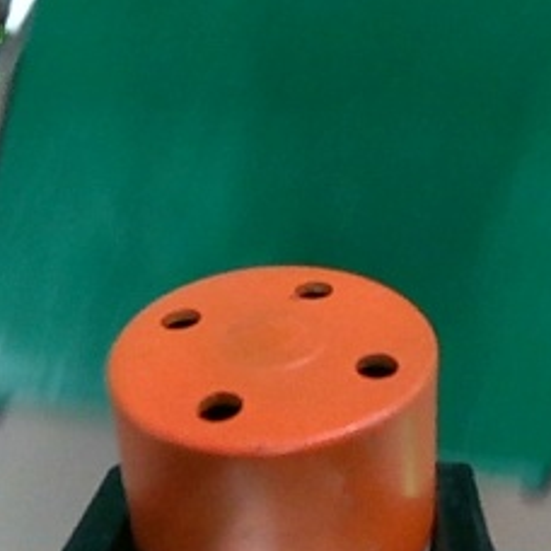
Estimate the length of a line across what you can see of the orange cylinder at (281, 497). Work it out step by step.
True size: about 4.0 cm
Edge pixels: (129, 497), (433, 497)
Size in pixels = 433 - 129 = 304 px
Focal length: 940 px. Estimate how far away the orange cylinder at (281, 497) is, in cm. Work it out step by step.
Depth = focal length * true size / size in pixels = 940 * 4.0 / 304 = 12.4 cm
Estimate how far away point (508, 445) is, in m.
0.236
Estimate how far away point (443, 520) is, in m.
0.136
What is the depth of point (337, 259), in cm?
21.6
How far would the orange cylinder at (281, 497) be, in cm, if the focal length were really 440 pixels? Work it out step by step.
Depth = focal length * true size / size in pixels = 440 * 4.0 / 304 = 5.8 cm
